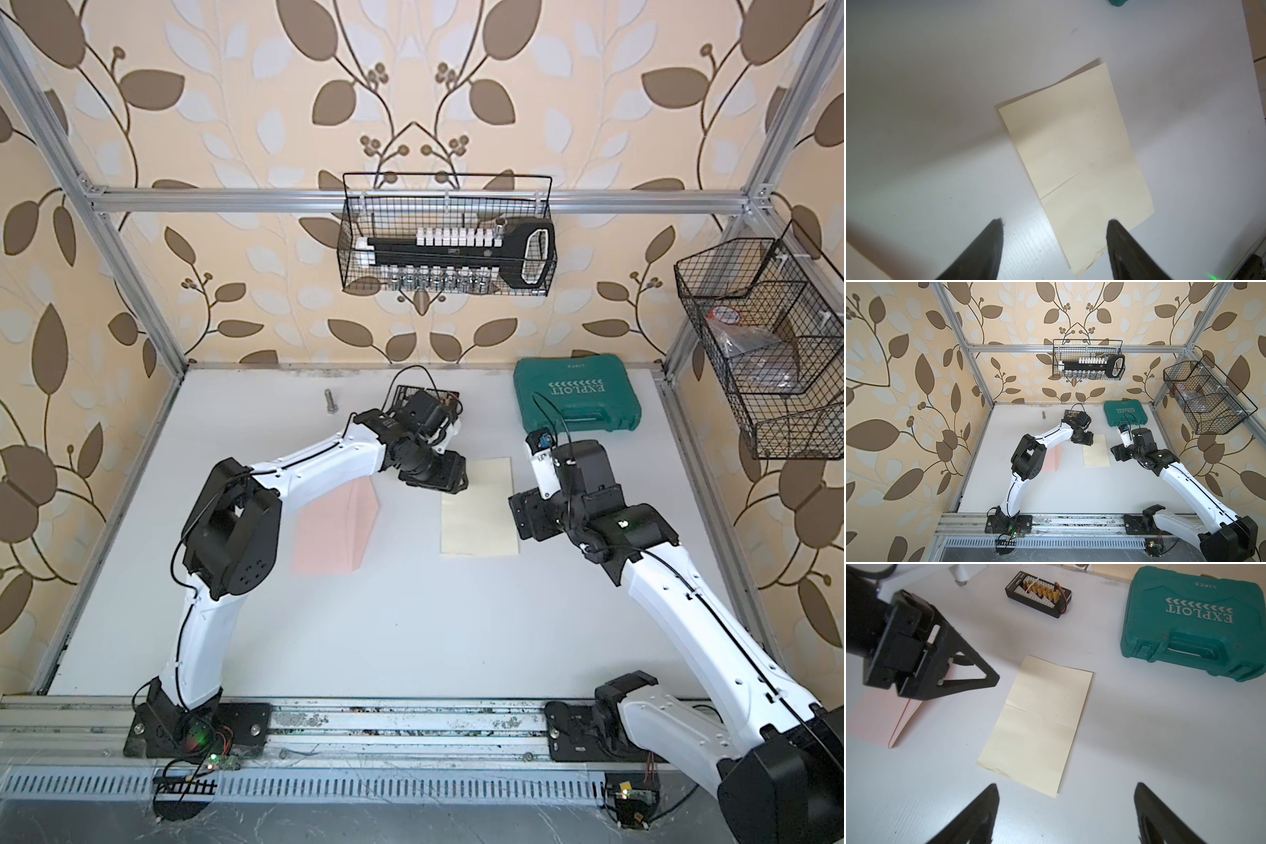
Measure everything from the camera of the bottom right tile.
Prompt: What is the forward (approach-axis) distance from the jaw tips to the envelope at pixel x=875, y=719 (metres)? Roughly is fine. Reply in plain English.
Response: The forward distance from the fingertips along the tool axis to the envelope at pixel x=875, y=719 is 0.19m.

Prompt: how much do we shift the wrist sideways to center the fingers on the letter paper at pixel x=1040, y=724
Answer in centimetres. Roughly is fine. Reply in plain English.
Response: The sideways correction needed to align the end effector with the letter paper at pixel x=1040, y=724 is 4cm left.

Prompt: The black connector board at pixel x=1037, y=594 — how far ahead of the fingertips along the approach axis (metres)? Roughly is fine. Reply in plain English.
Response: The remaining forward travel before the fingers are even with the black connector board at pixel x=1037, y=594 is 0.38m.

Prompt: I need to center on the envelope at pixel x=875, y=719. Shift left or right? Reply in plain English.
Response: Aligning the TCP with the envelope at pixel x=875, y=719 requires a shift to the left.

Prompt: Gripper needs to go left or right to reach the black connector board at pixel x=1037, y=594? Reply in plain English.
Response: Relative to the gripper, the black connector board at pixel x=1037, y=594 is on the left.

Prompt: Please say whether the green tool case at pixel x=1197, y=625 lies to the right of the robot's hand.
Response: Yes.

